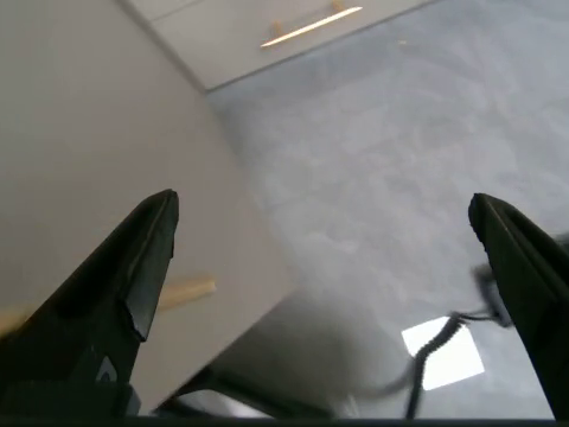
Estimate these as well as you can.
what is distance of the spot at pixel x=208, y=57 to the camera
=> 632 mm
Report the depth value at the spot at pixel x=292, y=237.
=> 770 mm
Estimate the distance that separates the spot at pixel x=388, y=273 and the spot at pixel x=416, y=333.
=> 122 mm
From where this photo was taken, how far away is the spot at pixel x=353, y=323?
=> 733 mm
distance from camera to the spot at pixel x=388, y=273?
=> 729 mm
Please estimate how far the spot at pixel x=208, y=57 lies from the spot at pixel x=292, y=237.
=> 358 mm
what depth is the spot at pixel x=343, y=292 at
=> 742 mm
